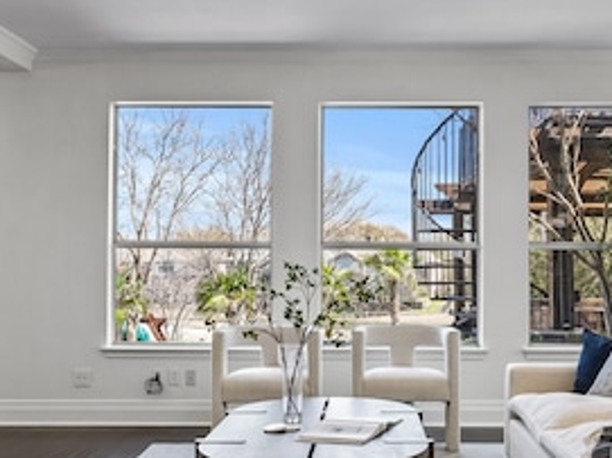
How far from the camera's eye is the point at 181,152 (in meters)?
6.23

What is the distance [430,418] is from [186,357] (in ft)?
5.93

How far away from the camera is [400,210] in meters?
6.04

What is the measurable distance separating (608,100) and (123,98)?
350cm

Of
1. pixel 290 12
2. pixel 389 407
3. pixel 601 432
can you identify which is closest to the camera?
pixel 601 432

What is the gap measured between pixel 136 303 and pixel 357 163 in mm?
1915

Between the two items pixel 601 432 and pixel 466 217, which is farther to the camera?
pixel 466 217

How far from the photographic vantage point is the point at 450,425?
193 inches

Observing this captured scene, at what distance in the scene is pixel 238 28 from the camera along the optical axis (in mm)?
5521

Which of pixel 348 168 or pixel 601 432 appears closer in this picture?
pixel 601 432

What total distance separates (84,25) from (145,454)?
9.01ft

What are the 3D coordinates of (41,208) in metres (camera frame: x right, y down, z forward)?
(-1.87, -0.13, 6.17)

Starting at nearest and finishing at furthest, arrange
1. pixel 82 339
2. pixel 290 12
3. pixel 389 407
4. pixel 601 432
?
pixel 601 432, pixel 389 407, pixel 290 12, pixel 82 339

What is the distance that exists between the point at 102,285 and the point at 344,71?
2321mm

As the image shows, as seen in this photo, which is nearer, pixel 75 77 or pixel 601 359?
pixel 601 359

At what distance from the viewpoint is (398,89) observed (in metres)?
5.99

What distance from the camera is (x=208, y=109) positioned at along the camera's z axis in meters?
6.23

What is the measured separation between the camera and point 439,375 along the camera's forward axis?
498cm

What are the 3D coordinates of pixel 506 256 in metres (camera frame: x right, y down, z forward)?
(1.46, 0.20, 5.85)

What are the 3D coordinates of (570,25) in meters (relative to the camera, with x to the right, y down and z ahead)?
(1.70, -1.30, 5.24)

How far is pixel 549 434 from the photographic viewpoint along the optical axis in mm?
3464

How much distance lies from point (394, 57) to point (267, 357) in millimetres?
2314

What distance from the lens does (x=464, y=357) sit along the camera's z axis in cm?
581
